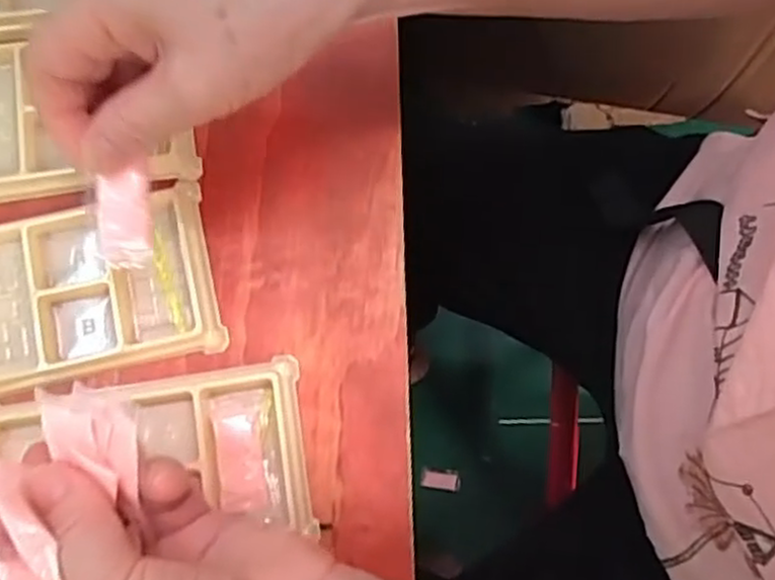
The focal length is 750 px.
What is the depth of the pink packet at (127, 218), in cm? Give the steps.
Edge pixels: (122, 170), (130, 270)
Physical size ≈ 4.0 cm
Apparent size = √((130 - 122)² + (270 - 170)²) = 100 px
Depth = focal length · physical size / apparent size = 750 · 4.0 / 100 = 30.0 cm
